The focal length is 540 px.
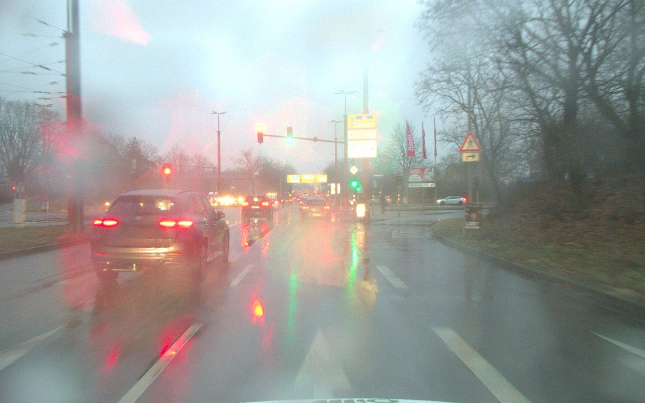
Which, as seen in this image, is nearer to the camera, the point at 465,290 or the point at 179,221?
the point at 179,221

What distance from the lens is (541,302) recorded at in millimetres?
8215

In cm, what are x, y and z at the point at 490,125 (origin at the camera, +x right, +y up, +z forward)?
(716, 306, 2381)

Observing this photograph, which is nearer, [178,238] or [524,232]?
[178,238]

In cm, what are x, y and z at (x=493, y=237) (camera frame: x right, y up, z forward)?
(587, -134, 1921)

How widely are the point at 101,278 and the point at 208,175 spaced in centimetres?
6381

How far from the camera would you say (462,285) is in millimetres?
19575

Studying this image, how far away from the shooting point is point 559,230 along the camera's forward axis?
56.7ft

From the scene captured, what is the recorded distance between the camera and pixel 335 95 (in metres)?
37.8

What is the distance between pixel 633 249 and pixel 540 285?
167 inches

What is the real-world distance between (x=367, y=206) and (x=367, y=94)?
752 cm

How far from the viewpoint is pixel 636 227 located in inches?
567

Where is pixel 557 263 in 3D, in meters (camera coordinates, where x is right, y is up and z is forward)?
(4.94, -1.34, 11.67)

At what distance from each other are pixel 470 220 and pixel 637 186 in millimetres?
5607

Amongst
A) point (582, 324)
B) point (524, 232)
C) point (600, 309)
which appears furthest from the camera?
point (524, 232)

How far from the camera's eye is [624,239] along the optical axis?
45.9 ft

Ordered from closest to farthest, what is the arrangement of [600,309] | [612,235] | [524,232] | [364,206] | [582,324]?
1. [582,324]
2. [600,309]
3. [612,235]
4. [524,232]
5. [364,206]

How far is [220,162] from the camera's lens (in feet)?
233

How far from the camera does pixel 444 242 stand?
1961 cm

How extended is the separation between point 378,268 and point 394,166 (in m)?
6.92

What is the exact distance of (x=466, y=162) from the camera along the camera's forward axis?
19.7m

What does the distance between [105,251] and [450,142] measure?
1404cm
